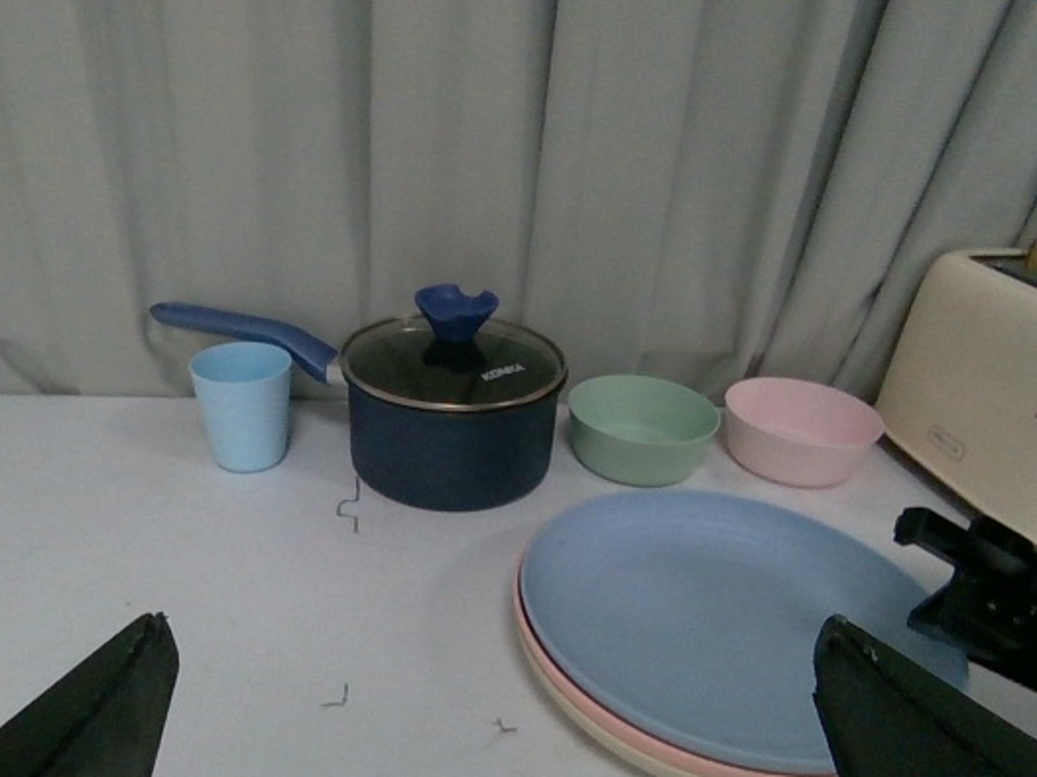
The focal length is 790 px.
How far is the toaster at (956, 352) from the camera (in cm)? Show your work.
Physical span ≈ 18.5 cm
Edges: (956, 252), (956, 492)
Span in pixels = 492 - 252 = 240 px
Distance = focal length · physical span / span in pixels = 790 · 18.5 / 240 = 60.9 cm
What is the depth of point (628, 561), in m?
0.50
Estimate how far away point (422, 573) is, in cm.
51.0
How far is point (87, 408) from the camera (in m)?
0.70
